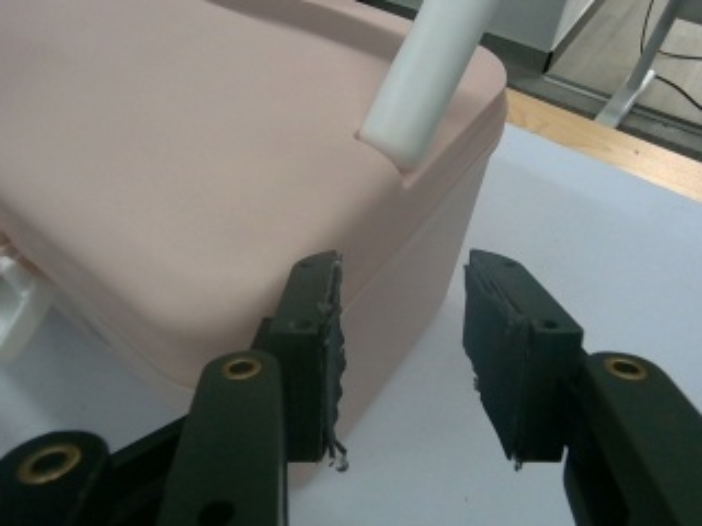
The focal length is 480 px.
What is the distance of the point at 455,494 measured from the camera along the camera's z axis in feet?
0.71

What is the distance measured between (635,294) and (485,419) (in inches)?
5.06

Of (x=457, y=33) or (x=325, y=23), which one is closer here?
(x=457, y=33)

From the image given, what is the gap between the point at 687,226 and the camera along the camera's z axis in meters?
0.32

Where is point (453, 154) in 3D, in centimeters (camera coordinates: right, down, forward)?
(3.2, -3.4, 14.7)

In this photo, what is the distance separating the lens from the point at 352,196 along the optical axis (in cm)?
12.2

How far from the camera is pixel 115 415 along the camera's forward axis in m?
0.24

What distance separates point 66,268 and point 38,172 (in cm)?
2.8

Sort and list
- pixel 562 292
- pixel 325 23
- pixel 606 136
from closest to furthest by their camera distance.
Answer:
pixel 325 23
pixel 562 292
pixel 606 136

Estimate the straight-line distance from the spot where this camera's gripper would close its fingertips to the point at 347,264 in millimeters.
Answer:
14

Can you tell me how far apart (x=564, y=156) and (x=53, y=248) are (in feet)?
1.15

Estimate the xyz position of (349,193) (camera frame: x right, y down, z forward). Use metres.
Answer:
(0.000, -0.018, 0.122)

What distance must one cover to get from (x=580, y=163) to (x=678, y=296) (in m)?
0.12

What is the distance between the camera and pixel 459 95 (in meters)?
0.15

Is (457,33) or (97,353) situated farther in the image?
(97,353)

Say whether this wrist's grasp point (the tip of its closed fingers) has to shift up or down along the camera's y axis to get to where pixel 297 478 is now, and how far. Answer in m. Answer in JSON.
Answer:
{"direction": "down", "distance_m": 0.093}

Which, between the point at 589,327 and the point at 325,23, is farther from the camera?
the point at 589,327

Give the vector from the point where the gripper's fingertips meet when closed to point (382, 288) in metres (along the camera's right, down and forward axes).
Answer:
(-0.001, 0.002, 0.047)

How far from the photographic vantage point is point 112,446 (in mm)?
231

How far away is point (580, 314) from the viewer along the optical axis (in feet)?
0.90

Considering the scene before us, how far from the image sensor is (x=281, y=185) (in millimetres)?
122

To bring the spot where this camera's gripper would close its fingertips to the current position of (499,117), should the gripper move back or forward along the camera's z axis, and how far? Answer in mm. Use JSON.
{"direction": "forward", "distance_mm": 55}

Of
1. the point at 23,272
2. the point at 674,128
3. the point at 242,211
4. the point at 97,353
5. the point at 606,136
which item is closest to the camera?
the point at 242,211

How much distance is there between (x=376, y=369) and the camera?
0.717 ft

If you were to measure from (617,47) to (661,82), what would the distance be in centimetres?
24.0

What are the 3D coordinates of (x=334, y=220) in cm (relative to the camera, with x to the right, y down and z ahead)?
(-0.4, -1.0, 11.5)

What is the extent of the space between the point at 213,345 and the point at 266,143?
0.203ft
